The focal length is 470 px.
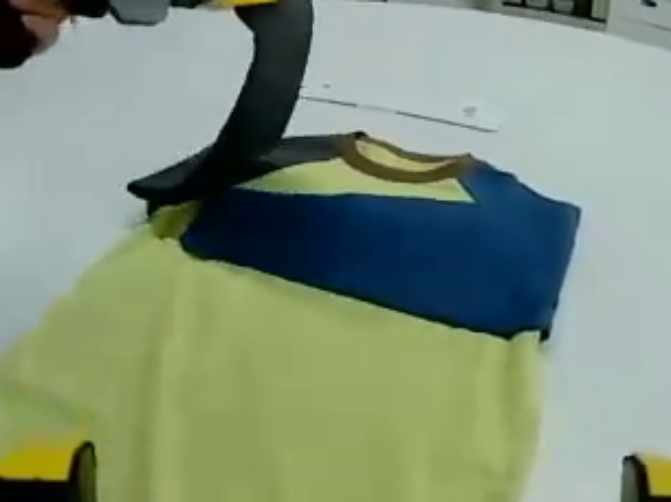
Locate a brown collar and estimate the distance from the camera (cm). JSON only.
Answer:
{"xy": [397, 161], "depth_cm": 44.0}

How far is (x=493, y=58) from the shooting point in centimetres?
68.0

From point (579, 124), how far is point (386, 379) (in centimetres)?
41.7

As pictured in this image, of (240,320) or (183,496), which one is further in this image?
(240,320)

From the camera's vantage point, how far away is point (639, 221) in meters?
0.352

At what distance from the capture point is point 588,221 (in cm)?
35.7

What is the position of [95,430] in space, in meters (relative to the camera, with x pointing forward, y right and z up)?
(0.247, -0.151, -0.113)

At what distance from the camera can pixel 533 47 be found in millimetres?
722

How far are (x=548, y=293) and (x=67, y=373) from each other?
341 mm

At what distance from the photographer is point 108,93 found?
2.375ft

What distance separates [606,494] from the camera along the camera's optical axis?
0.190m

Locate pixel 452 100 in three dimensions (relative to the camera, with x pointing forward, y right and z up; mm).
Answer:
(554, 148, 192)

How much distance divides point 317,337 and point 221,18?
1084 mm

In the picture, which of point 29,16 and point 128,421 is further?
point 128,421

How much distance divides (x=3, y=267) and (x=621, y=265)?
563 millimetres

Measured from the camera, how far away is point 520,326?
27.7cm

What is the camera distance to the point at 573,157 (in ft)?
1.431

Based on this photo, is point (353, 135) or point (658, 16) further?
point (658, 16)

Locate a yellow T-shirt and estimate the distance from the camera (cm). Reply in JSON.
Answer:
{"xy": [287, 421], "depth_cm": 25.0}

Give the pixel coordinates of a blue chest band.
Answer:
[397,249]
